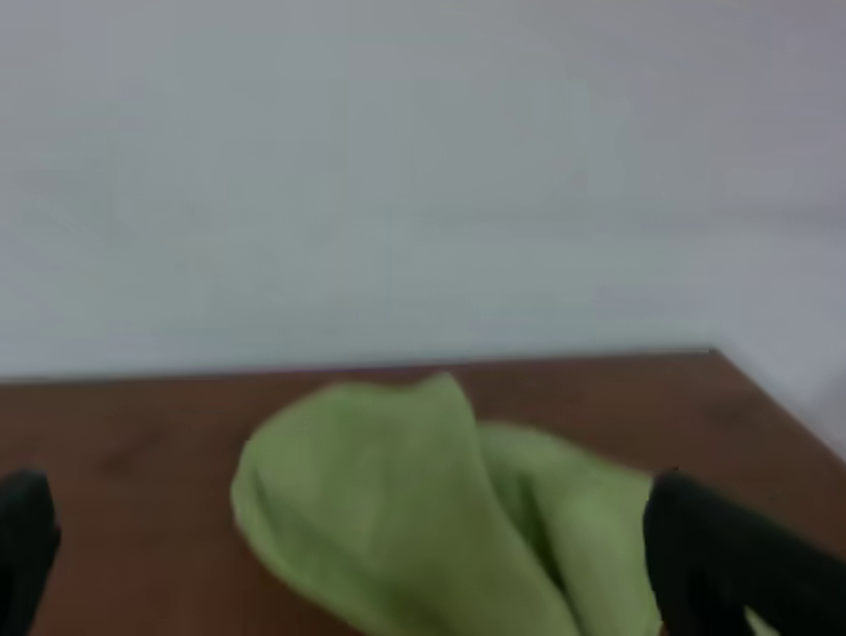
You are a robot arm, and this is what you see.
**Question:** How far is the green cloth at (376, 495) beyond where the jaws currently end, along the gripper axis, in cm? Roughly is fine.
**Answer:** ~20 centimetres.

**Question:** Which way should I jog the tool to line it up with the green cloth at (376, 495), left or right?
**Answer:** Right.

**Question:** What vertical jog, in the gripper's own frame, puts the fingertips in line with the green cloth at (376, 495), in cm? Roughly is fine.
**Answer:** Down by 18 centimetres.

